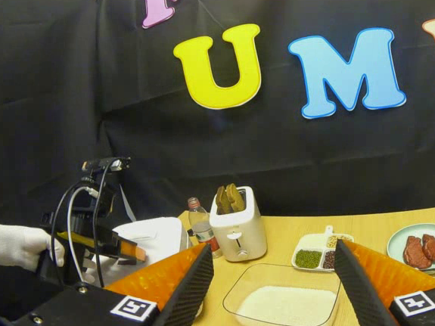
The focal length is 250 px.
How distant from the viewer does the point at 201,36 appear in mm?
774

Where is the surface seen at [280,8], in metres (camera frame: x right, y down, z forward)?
(0.177, -0.577, 0.631)

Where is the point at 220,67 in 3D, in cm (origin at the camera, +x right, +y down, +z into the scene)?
(-0.4, -36.9, 78.5)

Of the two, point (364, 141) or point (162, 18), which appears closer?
point (364, 141)

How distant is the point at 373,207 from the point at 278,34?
741 mm

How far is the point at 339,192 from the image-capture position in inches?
29.49

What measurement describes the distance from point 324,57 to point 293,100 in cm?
18.9

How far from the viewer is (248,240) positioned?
0.583 meters

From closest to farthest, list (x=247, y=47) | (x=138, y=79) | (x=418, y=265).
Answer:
(x=418, y=265) < (x=247, y=47) < (x=138, y=79)

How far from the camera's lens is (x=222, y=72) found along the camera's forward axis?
0.787 meters

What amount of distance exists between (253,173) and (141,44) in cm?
76.2

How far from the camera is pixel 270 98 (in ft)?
2.451

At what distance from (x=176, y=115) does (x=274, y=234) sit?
0.593m

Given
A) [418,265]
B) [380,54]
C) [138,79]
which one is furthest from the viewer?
[138,79]

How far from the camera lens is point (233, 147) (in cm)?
85.7

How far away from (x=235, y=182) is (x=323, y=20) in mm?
710

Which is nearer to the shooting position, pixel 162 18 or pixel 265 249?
pixel 265 249

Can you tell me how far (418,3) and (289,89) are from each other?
0.595 metres

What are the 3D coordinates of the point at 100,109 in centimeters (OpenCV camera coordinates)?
(-56.5, -26.7, 104.0)

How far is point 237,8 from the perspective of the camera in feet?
2.254

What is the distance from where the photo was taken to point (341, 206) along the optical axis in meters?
0.760

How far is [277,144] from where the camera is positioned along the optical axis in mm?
789

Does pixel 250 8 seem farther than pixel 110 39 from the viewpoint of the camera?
No
